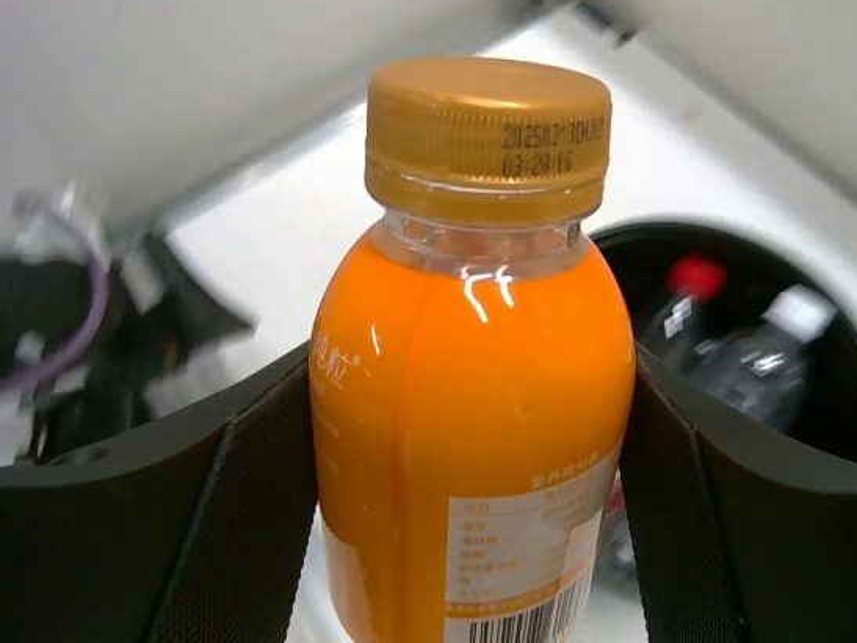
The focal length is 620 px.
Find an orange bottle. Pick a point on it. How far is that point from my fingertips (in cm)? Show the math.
Where the fingertips would meet: pixel (475, 344), depth: about 14.9 cm
Orange bottle: pixel (472, 345), depth: about 9.7 cm
Ahead = object depth - fingertip depth = 9.7 - 14.9 = -5.2 cm
Right of the fingertips: about 0.2 cm
Down from the fingertips: about -0.6 cm
Total distance = sqrt(ahead^2 + right^2 + down^2) = sqrt((-5.2)^2 + 0.2^2 + (-0.6)^2) = 5.2 cm
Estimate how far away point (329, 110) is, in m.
0.879
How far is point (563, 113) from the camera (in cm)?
9.2
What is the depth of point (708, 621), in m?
0.080
